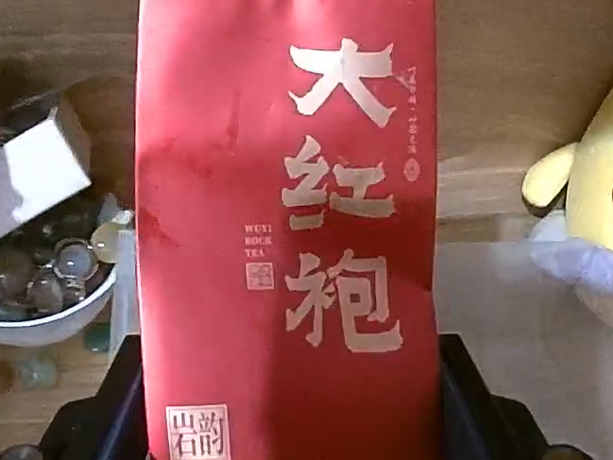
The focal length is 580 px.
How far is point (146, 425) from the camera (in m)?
0.096
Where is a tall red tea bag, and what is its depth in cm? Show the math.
Position in the image: (286, 253)
Edges: (139, 270), (432, 267)
Size in pixels = √((432 - 139)² + (270 - 267)²) = 293 px
Actual size ≈ 5.2 cm
Distance = focal length × actual size / size in pixels = 580 × 5.2 / 293 = 10.3 cm
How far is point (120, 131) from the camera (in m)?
0.303
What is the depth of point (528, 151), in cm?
39.5
